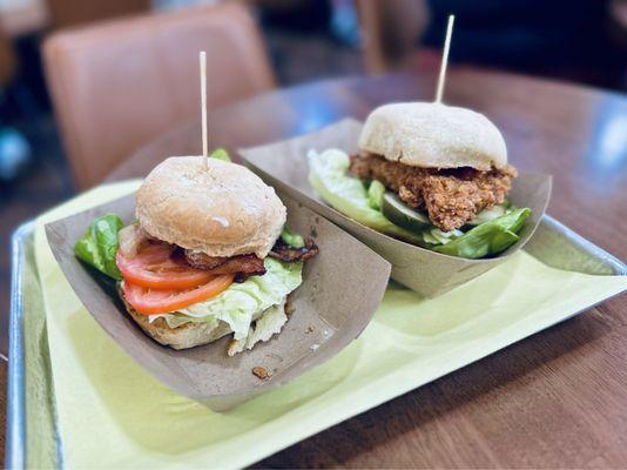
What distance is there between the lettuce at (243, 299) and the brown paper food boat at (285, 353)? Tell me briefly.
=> It's about 4.5 cm.
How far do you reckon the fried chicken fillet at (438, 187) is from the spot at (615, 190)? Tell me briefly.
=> Around 21.1 cm.
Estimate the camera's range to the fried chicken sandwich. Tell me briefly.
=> Somewhere near 59.4 cm.
